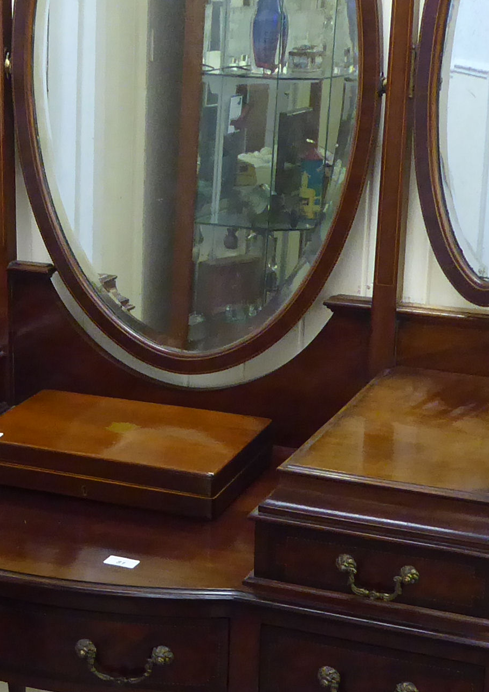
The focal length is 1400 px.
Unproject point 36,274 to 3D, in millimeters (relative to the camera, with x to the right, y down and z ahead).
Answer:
(-360, -124, 2431)

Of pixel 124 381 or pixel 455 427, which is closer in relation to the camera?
pixel 455 427

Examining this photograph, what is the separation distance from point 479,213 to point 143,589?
2.59 feet

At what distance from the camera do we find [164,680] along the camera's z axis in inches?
74.2

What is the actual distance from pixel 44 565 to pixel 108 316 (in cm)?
60

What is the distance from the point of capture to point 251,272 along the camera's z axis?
7.47 feet

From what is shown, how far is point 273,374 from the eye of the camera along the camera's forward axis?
2.32 meters

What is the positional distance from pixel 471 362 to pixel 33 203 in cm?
78

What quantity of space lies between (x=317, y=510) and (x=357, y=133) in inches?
26.4

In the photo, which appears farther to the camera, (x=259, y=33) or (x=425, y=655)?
(x=259, y=33)

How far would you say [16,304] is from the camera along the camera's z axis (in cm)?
247

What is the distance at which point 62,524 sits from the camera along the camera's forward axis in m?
2.01

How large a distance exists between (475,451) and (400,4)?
69 cm

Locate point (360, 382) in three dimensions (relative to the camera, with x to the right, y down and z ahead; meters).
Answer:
(0.19, 0.06, 2.27)

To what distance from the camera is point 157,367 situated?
92.7 inches

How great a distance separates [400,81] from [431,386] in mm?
454

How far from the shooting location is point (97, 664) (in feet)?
6.24

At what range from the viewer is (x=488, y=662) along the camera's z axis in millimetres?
1727

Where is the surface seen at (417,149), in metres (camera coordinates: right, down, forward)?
(0.26, -0.29, 2.17)

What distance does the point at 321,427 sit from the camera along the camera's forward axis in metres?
2.10
